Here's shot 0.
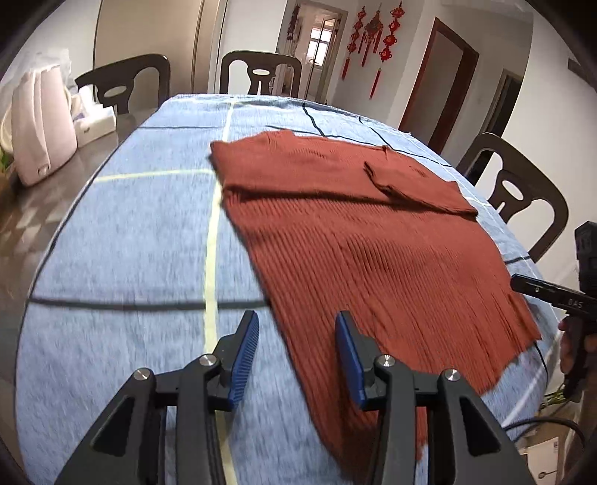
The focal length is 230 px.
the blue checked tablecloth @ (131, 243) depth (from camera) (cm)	14
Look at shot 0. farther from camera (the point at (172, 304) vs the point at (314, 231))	point at (314, 231)
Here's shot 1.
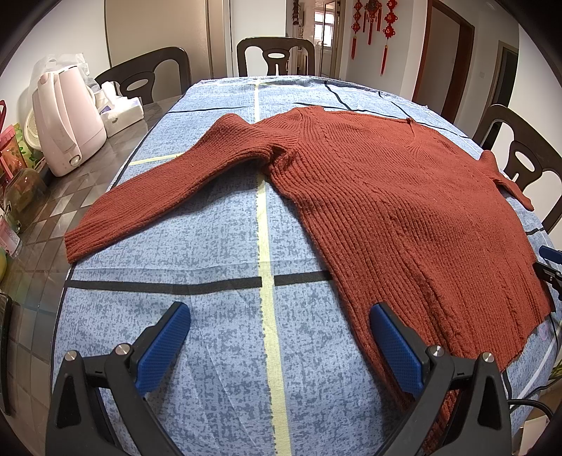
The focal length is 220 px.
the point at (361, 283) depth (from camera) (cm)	11
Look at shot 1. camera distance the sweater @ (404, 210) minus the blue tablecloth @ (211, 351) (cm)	5
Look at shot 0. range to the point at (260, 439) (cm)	8
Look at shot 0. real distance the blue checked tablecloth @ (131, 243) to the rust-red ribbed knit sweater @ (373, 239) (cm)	18
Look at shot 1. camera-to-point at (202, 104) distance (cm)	31
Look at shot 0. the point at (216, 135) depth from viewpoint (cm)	28
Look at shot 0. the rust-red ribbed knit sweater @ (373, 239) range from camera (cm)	17
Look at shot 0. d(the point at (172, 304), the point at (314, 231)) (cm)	11
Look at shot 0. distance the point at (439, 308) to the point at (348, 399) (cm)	10
